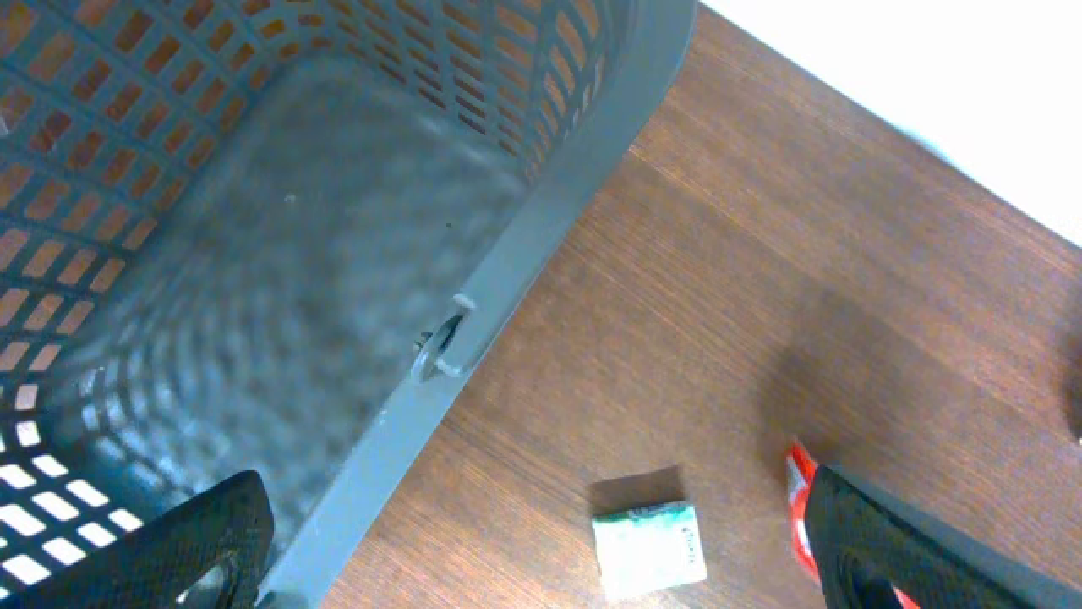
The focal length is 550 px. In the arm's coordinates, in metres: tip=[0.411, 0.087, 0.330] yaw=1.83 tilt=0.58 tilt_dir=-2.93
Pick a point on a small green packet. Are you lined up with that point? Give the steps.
Small green packet: pixel (651, 560)
Where the gripper would land: (526, 403)
Error right in the image ≈ 0.093 m
Error up in the image ≈ -0.111 m
Image right, in the arm's axes = (cos(yaw), sin(yaw)) = (cos(1.83), sin(1.83)) = (-0.256, 0.967)
Image up, in the arm's axes = (-sin(yaw), cos(yaw)) = (-0.967, -0.256)
Move = error right × image right + error up × image up = 0.093 × (-0.256, 0.967) + (-0.111) × (-0.967, -0.256) = (0.084, 0.118) m
New position = tip + move = (0.411, 0.087) + (0.084, 0.118) = (0.495, 0.205) m
Distance to move = √(0.084² + 0.118²) = 0.145 m
Lined up (within 0.02 m)? 0.145 ≥ 0.02, so no
